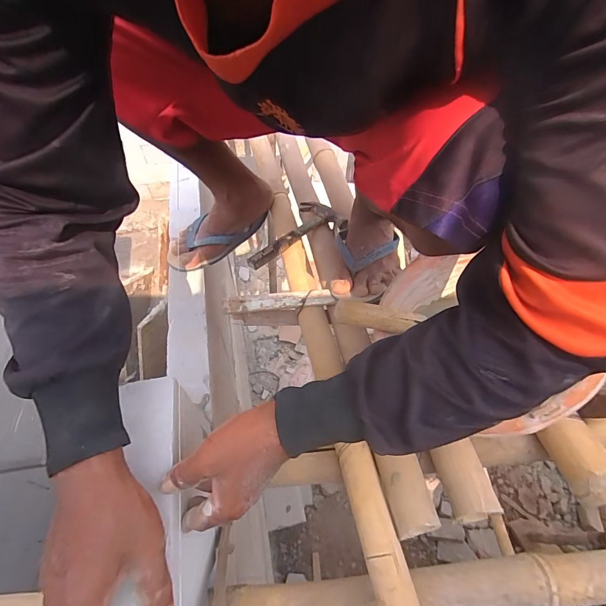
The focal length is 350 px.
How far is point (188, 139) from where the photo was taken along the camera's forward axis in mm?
517

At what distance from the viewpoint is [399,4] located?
6.80 inches

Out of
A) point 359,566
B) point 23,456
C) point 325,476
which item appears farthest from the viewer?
point 359,566

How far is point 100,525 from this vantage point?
0.26 m

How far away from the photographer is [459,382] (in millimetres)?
250

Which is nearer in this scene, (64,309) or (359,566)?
(64,309)

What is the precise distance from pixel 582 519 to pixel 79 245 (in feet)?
8.68

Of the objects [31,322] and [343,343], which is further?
[343,343]

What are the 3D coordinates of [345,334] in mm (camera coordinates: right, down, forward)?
(68, 50, 560)

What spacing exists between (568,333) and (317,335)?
38.1 centimetres

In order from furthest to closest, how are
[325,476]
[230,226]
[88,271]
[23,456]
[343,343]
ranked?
[23,456]
[230,226]
[343,343]
[325,476]
[88,271]

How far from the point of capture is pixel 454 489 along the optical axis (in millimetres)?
431

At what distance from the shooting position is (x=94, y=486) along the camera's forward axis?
0.27m

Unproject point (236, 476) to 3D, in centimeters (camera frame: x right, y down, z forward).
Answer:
(-5.5, 14.3, 29.0)

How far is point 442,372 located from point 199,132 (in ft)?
1.48

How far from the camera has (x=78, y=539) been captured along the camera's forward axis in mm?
251

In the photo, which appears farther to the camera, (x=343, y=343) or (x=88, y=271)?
(x=343, y=343)

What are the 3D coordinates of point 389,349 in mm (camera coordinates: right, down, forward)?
(72, 39, 295)

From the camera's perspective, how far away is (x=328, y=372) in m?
0.54

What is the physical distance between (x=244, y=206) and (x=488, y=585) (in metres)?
0.69

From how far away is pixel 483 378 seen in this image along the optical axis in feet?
0.79

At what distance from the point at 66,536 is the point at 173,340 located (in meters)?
0.41

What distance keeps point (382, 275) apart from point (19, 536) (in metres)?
1.94
